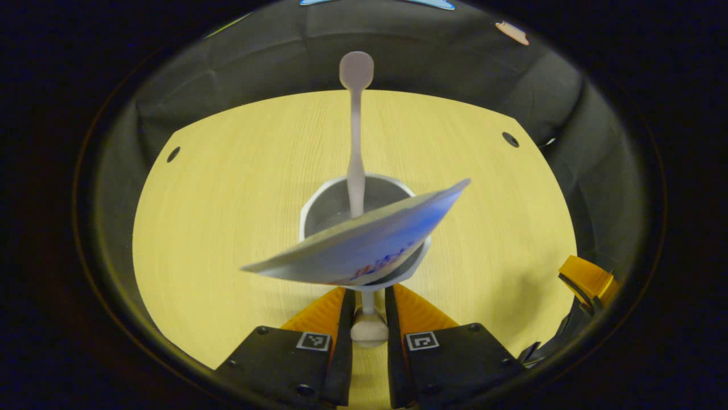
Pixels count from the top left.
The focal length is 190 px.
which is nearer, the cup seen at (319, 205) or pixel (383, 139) Closer: the cup seen at (319, 205)
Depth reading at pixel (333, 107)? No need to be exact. Approximately 0.31 m.
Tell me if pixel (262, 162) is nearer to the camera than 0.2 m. no
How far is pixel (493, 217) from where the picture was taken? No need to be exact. Pixel (493, 217) sits about 0.22 m away.
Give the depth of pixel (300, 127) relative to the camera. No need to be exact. Roughly 0.28 m.
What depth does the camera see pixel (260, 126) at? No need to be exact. 0.28 m or so.
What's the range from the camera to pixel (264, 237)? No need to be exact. It's roughly 0.20 m from the lens.
